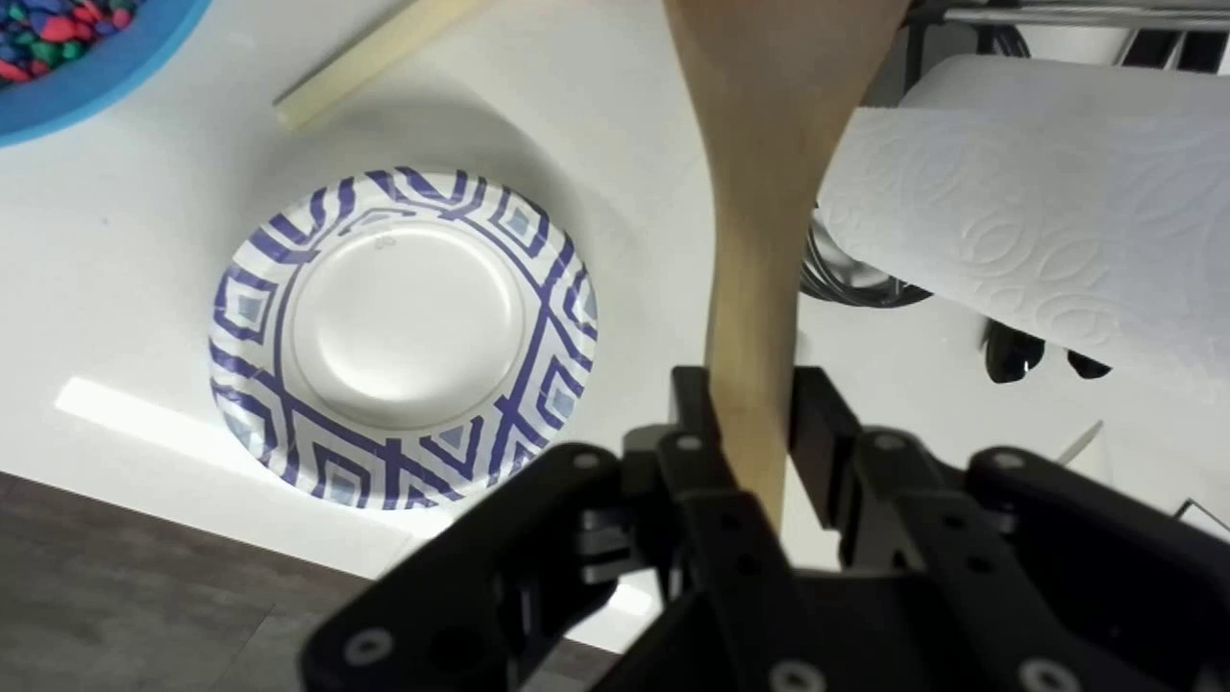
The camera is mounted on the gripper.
Am I right that the purple-patterned paper plate is wider than 9 cm?
(A) No
(B) Yes
(B) Yes

How far is the wooden cooking stick from me, looking through this camera?
(A) 27.7 cm
(B) 16.0 cm
(C) 9.2 cm
(D) 48.2 cm
(B) 16.0 cm

